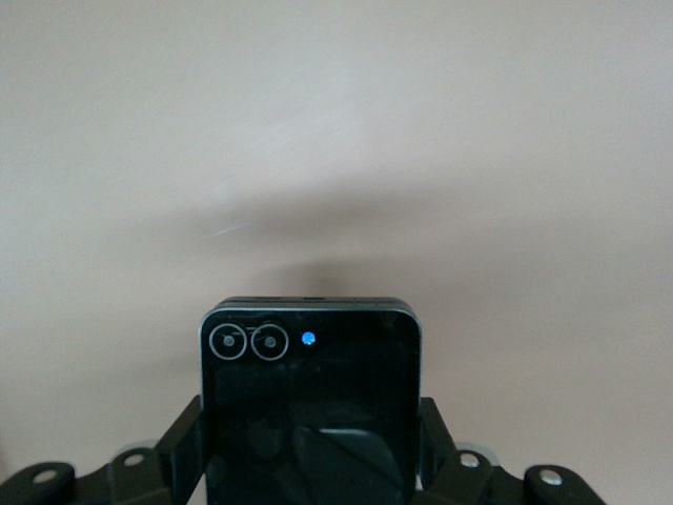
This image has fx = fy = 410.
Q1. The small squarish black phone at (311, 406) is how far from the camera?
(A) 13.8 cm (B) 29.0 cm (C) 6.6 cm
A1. A

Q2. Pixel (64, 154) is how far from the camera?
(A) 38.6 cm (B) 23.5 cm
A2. B

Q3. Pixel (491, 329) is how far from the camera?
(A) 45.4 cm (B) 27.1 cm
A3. B

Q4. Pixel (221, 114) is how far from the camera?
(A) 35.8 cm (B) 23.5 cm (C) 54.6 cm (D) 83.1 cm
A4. B

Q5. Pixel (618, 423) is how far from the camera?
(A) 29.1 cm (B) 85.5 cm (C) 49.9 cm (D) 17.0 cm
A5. A

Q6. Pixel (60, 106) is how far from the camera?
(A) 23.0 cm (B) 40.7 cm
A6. A

